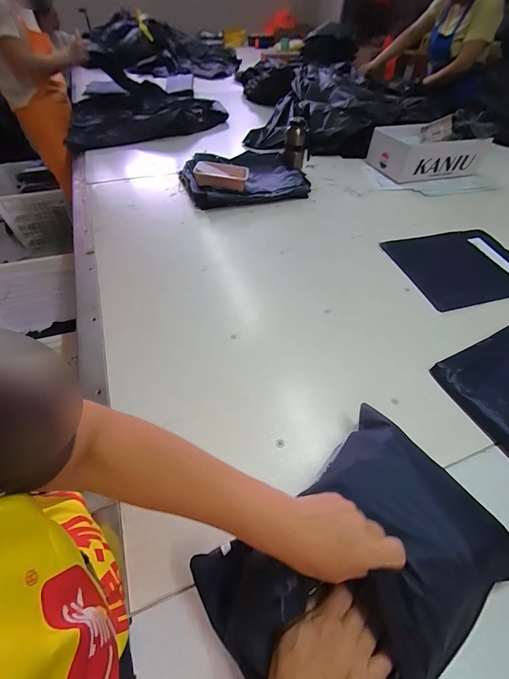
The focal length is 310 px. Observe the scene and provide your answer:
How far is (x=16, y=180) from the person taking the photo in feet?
6.826

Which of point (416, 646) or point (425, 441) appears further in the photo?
point (425, 441)

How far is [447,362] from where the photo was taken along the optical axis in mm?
582

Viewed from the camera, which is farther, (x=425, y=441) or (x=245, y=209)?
(x=245, y=209)

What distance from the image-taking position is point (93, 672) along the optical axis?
197 millimetres

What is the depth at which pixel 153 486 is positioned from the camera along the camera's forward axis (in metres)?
0.285

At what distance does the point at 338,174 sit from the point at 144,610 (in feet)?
4.443

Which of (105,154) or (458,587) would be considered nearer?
(458,587)

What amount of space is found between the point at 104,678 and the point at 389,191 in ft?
4.140

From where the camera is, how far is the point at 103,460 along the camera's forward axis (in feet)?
0.909

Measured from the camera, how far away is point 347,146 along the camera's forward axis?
1311mm

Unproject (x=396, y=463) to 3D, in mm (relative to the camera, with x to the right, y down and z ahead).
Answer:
(178, 154, 384)

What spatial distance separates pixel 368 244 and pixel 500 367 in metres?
0.442

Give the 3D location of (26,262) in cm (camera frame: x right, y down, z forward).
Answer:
(-109.8, -37.0, 148.4)

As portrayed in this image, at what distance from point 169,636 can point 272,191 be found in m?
1.088

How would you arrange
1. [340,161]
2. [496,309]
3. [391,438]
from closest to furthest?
[391,438] → [496,309] → [340,161]

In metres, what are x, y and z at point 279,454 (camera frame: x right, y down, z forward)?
(0.040, 0.182, 0.486)

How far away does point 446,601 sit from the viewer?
11.95 inches

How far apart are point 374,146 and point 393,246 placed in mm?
606

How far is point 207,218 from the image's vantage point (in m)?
0.958

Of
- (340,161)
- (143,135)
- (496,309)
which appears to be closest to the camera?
(496,309)

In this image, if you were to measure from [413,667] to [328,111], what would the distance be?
5.622 feet

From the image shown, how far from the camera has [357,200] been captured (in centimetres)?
104.6
